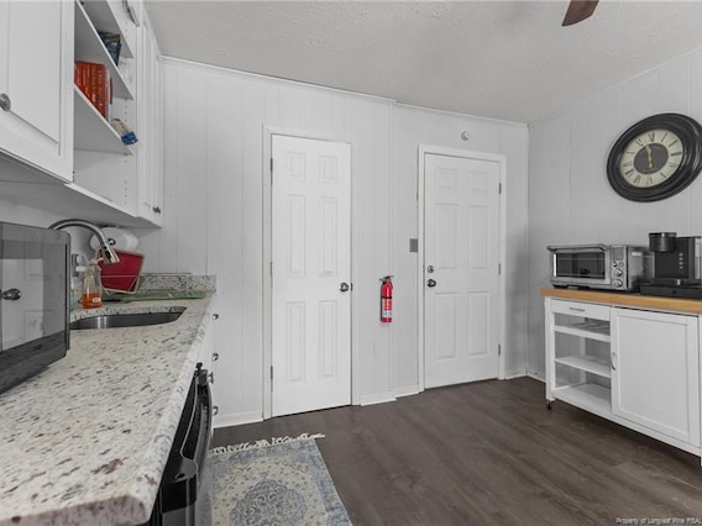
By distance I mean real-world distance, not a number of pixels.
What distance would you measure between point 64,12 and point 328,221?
6.41ft

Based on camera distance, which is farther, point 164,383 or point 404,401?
point 404,401

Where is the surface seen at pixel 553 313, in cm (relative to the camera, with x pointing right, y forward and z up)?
(156, 272, -39)

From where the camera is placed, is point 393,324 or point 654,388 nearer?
point 654,388

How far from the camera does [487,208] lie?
337 centimetres

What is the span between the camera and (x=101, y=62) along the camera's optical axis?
1.36 meters

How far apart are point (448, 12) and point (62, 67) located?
1793 mm

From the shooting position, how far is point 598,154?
288 centimetres

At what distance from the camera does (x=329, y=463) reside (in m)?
2.00

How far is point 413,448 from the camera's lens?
2151mm

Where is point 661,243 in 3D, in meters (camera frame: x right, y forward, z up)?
(1.88, 2.12, 0.12)

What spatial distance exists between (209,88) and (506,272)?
9.78 feet

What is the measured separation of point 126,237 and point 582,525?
2.71 meters

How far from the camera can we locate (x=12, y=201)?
1.31m

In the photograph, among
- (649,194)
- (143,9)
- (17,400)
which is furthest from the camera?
(649,194)

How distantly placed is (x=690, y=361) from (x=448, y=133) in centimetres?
236

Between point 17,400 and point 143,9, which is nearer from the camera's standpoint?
point 17,400

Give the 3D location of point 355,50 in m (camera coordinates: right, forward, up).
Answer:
(0.03, 2.23, 1.35)

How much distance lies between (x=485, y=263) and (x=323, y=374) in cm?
183

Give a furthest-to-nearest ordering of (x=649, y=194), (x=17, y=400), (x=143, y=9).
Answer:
1. (x=649, y=194)
2. (x=143, y=9)
3. (x=17, y=400)

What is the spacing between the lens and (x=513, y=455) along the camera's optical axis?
206cm

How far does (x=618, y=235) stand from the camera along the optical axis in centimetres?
273

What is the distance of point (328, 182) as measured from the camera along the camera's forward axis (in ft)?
9.09
